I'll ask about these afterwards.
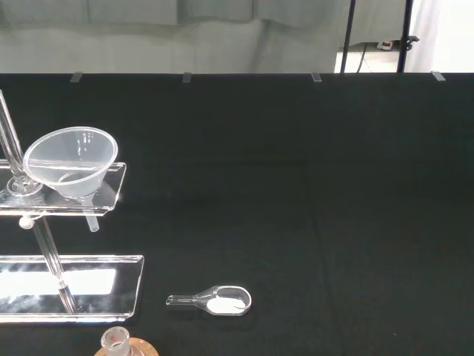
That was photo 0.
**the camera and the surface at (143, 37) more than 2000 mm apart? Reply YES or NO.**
NO

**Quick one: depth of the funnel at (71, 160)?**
489 mm

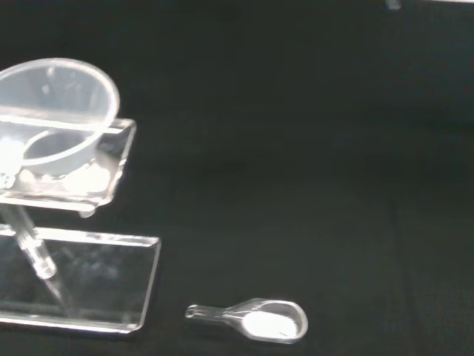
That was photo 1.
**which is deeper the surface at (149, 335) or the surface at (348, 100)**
the surface at (348, 100)

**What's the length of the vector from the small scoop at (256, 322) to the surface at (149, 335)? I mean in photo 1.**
95 mm

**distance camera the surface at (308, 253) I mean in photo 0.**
642 mm

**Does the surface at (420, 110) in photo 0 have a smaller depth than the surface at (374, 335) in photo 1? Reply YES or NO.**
NO

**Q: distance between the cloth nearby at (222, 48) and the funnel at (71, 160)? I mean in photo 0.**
963 mm

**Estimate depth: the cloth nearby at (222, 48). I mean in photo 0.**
1367 mm

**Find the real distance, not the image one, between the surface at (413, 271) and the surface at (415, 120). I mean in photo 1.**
234 mm

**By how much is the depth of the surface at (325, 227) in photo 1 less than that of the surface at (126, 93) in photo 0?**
490 mm

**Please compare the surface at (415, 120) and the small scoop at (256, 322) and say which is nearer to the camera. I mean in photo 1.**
the small scoop at (256, 322)

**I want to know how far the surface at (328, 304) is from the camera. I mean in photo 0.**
578 mm

